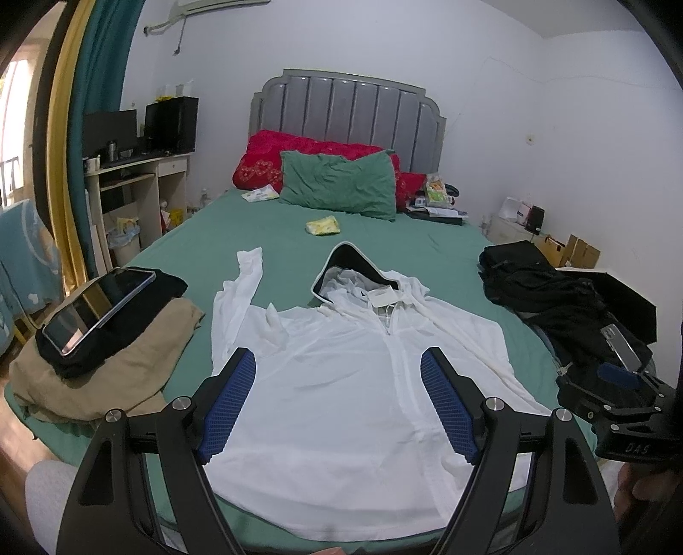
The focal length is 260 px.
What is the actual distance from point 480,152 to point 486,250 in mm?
1525

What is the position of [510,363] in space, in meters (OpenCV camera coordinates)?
(0.362, 0.178, 0.451)

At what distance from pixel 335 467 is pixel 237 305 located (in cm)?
36.9

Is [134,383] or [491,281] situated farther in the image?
[491,281]

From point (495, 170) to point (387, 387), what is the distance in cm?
227.3

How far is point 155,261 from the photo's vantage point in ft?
2.108

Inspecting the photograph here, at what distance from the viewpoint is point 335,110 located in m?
1.600

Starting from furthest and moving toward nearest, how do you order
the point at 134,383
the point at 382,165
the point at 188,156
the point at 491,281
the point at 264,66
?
the point at 188,156 → the point at 264,66 → the point at 382,165 → the point at 491,281 → the point at 134,383

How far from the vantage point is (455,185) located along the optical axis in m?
1.952

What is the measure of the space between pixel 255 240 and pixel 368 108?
1.419 meters

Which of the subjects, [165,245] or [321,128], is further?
[321,128]

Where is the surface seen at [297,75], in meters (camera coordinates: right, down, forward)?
(-0.299, -1.453, 1.448)

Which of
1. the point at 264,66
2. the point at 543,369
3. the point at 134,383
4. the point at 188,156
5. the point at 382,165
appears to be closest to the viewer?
the point at 134,383

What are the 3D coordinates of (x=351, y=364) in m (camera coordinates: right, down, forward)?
(0.020, 0.142, 0.424)

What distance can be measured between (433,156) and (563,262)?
1.302 metres

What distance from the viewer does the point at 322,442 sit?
0.291m

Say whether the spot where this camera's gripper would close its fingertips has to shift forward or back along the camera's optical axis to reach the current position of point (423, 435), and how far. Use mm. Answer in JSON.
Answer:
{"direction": "forward", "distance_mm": 149}

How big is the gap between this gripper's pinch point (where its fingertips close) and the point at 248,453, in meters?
0.248

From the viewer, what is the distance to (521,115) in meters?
1.597

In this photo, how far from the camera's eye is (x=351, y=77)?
1473mm

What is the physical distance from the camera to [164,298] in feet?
1.334

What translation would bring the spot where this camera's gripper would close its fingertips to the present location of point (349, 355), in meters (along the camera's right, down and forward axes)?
(0.018, 0.097, 0.309)

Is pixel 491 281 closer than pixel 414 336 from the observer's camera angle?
No

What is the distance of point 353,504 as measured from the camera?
21.5cm

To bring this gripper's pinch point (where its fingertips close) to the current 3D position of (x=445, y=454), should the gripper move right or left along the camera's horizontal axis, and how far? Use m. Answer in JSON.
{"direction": "right", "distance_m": 0.138}

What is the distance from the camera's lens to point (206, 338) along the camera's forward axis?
43.3cm

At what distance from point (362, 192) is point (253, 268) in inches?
30.60
